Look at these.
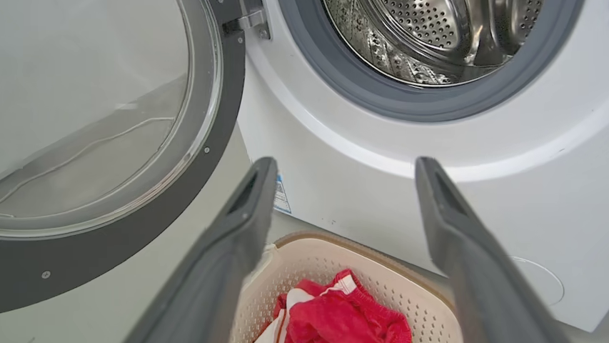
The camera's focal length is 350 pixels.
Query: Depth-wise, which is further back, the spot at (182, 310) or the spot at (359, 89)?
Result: the spot at (359, 89)
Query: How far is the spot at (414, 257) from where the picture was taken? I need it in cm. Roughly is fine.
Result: roughly 59 cm
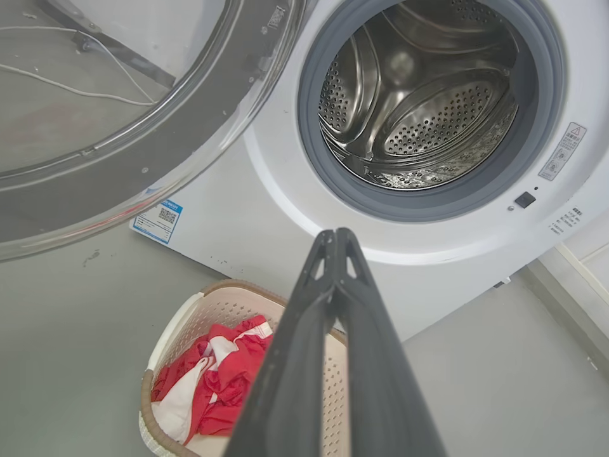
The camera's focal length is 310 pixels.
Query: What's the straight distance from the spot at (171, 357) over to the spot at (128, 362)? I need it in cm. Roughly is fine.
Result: roughly 11 cm
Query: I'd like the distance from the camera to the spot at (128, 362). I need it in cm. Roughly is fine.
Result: roughly 50 cm
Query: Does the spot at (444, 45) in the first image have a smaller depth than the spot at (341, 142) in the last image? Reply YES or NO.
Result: YES
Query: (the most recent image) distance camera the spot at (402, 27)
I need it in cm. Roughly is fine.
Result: roughly 63 cm
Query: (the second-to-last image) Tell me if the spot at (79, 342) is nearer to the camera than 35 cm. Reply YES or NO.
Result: NO
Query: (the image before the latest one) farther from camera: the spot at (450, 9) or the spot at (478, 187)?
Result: the spot at (450, 9)
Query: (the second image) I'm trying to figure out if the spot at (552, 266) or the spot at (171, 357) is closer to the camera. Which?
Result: the spot at (171, 357)
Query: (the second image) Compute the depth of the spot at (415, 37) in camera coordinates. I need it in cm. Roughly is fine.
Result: roughly 64 cm
